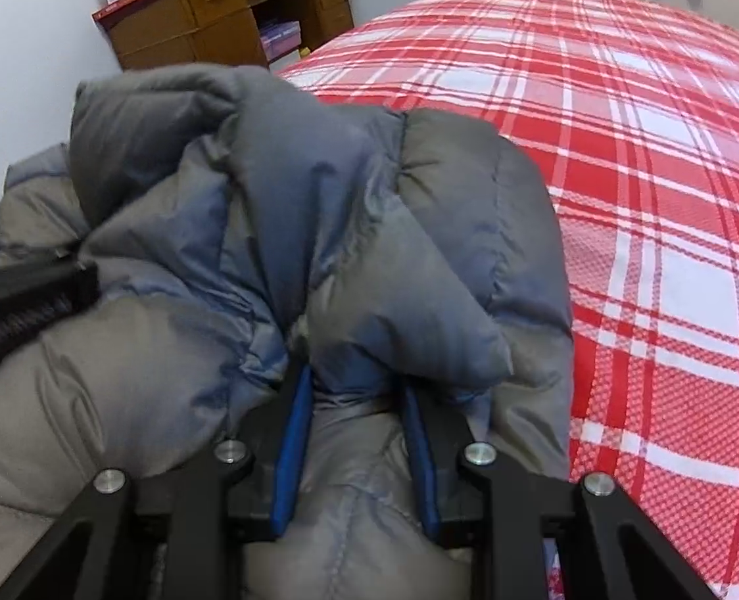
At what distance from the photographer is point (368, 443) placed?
0.092 m

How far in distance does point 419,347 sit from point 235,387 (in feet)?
0.165

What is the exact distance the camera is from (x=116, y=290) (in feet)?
0.336

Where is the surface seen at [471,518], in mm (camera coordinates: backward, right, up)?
(-63, 18, -39)

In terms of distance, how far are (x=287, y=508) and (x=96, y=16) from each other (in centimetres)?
194.8

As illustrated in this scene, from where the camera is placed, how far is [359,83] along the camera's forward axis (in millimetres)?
325

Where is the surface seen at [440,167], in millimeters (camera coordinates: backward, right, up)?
(-111, 21, 38)

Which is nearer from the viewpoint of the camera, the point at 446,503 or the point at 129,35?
the point at 446,503

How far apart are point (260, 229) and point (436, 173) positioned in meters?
0.051

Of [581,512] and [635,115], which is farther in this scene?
[635,115]

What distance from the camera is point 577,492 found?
0.065 metres

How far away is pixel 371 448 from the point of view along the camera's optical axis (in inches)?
3.59

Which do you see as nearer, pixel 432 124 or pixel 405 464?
pixel 405 464

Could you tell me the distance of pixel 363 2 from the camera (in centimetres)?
179.8

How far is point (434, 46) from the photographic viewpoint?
0.374 m

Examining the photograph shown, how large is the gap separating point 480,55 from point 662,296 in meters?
0.314

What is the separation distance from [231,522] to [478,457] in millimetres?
48

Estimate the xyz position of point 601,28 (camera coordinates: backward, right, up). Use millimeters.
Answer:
(-409, 339, 379)

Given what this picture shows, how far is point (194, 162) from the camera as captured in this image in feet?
0.362

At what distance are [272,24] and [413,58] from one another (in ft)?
5.286

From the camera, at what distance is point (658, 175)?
190 mm

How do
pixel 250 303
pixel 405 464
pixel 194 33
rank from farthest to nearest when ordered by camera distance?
pixel 194 33, pixel 250 303, pixel 405 464

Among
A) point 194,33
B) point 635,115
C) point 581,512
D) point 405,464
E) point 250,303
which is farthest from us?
point 194,33
